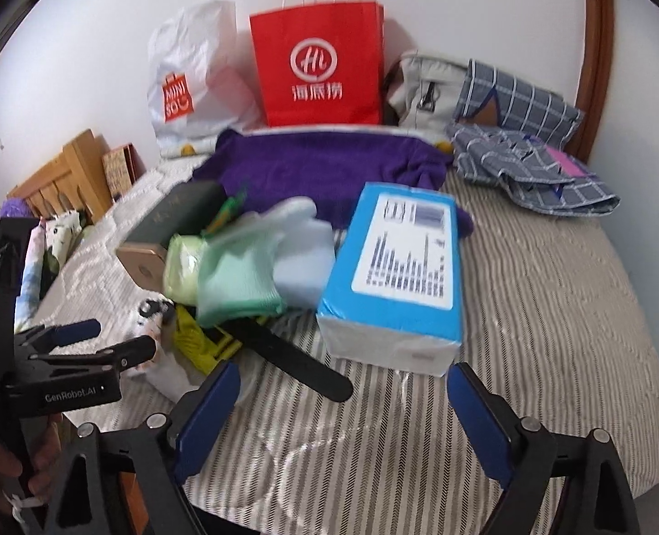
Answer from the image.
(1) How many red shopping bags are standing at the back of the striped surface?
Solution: There is one red shopping bag.
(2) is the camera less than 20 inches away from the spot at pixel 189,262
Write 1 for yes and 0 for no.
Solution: 1
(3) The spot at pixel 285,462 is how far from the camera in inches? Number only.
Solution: 6.1
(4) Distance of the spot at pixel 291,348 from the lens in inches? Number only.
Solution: 8.2
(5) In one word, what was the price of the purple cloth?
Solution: Unknown
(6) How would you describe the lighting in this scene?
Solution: Bright and fairly even
